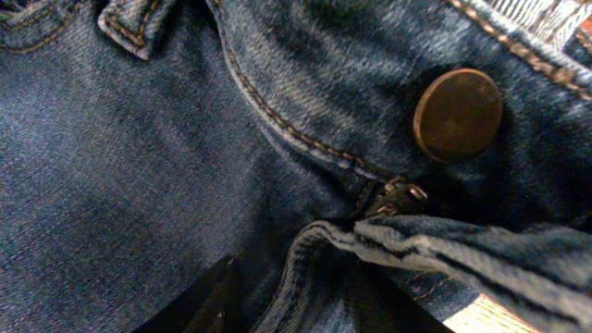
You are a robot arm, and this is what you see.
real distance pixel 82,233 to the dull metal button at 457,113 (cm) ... 12.5
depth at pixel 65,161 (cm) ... 10.8
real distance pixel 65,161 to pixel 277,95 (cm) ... 8.2
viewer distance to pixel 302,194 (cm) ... 9.6
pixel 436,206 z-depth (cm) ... 9.0
